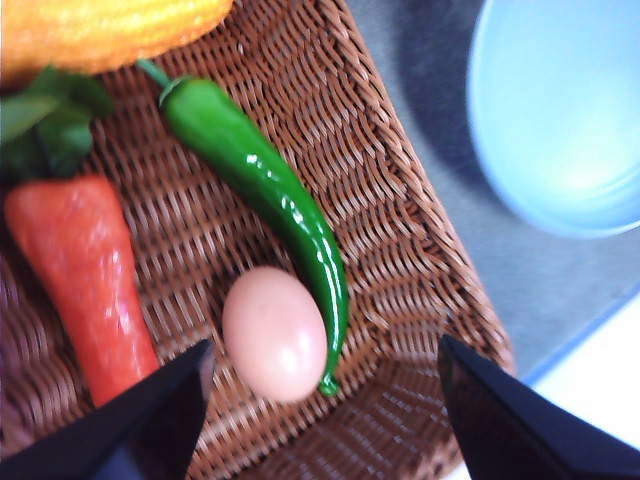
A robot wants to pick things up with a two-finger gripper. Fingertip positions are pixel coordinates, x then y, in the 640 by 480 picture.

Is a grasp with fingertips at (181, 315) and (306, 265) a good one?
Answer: No

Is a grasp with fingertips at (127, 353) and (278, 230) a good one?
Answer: No

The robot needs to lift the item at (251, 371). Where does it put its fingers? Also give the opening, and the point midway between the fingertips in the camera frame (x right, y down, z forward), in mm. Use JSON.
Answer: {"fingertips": [[198, 356], [324, 309]], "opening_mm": 65, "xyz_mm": [-32, 44, 219]}

